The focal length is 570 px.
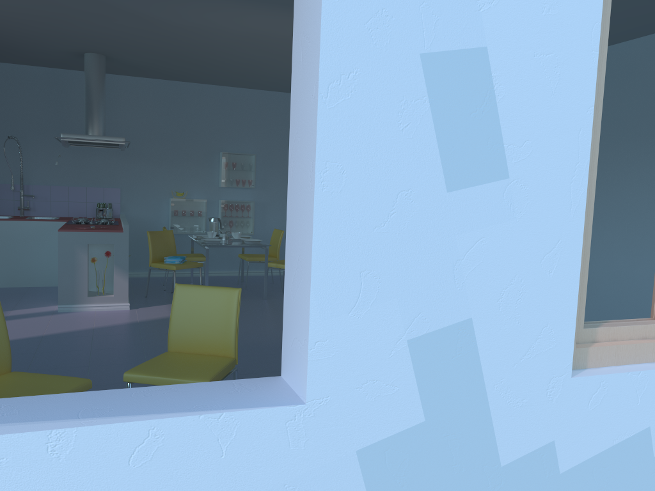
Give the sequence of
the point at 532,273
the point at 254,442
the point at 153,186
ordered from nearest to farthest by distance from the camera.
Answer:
the point at 254,442
the point at 532,273
the point at 153,186

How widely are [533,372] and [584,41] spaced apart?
2.82 feet

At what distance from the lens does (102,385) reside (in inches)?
131

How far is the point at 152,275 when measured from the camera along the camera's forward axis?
730 cm

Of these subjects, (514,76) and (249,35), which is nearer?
(514,76)

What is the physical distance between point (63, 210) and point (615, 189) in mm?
5953

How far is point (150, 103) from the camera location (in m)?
7.09

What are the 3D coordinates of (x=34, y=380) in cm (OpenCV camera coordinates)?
(-118, 55, 229)

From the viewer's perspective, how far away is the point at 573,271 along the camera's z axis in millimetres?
1501

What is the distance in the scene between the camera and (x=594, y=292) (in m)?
4.60

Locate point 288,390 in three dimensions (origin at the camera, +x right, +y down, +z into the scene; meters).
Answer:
(-0.09, 0.35, 1.35)

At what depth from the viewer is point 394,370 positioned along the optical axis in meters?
1.34

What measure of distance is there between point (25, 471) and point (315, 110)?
3.00ft

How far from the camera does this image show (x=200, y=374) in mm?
2434

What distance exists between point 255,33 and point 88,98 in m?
2.14

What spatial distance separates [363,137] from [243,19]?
11.8 ft

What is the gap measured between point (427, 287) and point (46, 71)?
6720 millimetres

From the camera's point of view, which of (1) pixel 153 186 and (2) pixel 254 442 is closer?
(2) pixel 254 442

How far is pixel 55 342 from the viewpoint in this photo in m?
4.18

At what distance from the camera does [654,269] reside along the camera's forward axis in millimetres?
4080

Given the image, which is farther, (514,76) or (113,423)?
(514,76)

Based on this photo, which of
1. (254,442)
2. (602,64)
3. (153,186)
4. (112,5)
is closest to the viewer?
(254,442)

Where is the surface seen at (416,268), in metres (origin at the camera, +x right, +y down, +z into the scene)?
(0.21, 0.05, 1.33)
